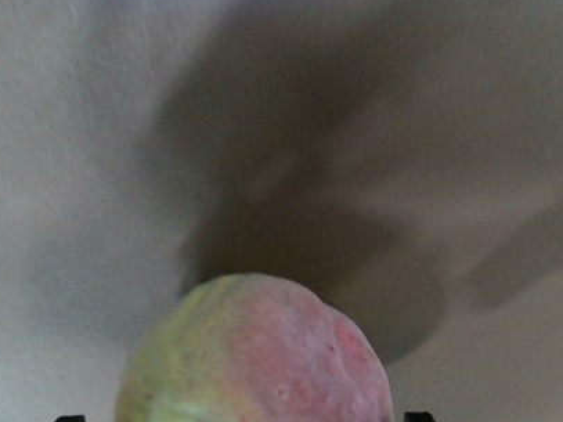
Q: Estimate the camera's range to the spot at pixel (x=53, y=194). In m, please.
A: 0.159 metres
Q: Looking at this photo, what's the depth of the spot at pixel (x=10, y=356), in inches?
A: 8.3 inches
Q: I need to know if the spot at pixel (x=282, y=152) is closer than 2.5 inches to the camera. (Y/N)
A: N
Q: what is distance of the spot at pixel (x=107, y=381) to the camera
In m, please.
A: 0.215 metres
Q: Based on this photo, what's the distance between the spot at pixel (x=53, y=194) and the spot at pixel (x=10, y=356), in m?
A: 0.092 metres
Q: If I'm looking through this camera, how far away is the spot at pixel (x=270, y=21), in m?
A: 0.122 metres
